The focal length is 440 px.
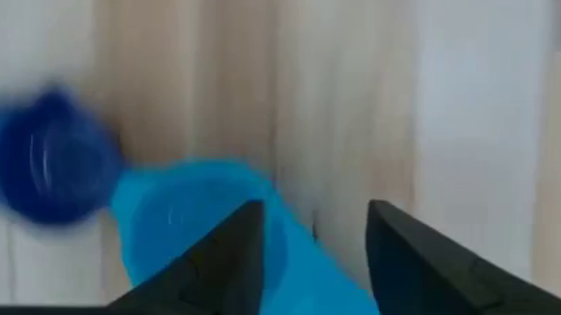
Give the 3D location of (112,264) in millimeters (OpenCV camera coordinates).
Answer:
(-74, 47, 194)

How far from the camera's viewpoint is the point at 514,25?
157 millimetres

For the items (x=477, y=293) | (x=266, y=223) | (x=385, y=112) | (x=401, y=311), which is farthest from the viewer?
(x=385, y=112)

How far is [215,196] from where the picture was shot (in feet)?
0.487

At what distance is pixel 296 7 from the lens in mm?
169

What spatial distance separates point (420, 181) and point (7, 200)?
162 mm

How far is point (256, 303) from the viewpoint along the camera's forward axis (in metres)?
0.091

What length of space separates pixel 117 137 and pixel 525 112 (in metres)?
0.161

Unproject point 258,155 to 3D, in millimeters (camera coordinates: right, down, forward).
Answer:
(-9, -1, 178)

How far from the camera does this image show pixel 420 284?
75mm

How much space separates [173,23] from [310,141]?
74 millimetres

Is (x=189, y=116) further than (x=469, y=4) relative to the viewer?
Yes

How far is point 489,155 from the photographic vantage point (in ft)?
0.536

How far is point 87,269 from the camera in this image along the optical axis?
19.7cm

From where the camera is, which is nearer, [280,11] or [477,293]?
[477,293]

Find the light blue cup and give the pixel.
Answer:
[192, 231]

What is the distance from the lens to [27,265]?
0.202 metres

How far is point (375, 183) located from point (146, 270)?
0.295 ft
